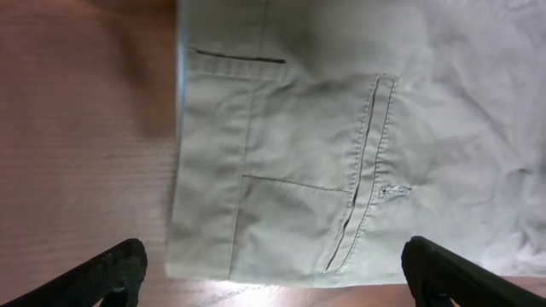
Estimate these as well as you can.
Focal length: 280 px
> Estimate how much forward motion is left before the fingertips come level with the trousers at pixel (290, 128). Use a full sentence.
Projected onto the approach axis, the distance from the fingertips to the trousers at pixel (290, 128) comes to 8.4 centimeters.
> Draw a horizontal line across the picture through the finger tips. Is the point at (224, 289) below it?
Yes.
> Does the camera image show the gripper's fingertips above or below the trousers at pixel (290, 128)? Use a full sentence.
The gripper's fingertips appear below the trousers at pixel (290, 128) in the camera image.
